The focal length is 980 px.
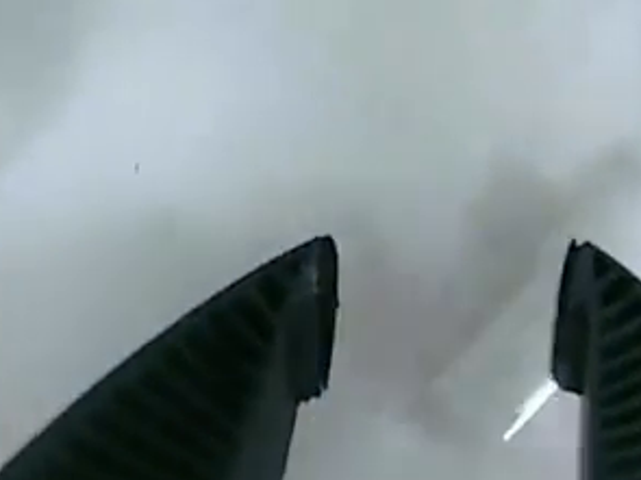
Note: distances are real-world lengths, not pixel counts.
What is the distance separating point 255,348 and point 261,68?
64mm

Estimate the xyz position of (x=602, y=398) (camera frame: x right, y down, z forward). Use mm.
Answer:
(30, 17, 103)

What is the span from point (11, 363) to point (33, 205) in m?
0.025

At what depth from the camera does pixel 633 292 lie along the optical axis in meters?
0.120

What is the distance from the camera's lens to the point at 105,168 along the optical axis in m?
0.160

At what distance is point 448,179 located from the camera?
0.531 feet

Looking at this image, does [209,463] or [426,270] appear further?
[426,270]

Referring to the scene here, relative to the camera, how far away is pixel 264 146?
6.37 inches

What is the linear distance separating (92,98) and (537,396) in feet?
0.283

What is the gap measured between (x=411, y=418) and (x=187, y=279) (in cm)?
4.1

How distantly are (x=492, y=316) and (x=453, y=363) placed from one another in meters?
0.010

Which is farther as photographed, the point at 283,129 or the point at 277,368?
the point at 283,129

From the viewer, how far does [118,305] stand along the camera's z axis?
153 millimetres

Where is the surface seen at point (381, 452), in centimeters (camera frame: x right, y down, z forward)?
(0.9, 3.2, 14.8)

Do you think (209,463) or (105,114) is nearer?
(209,463)

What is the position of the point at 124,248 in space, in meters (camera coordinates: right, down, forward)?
(-0.030, 0.001, 0.156)

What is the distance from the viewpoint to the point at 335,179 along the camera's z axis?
160mm

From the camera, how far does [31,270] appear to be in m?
0.155

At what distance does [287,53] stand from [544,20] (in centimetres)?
4.6

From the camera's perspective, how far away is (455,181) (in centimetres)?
16.2

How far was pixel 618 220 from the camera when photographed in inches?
6.38
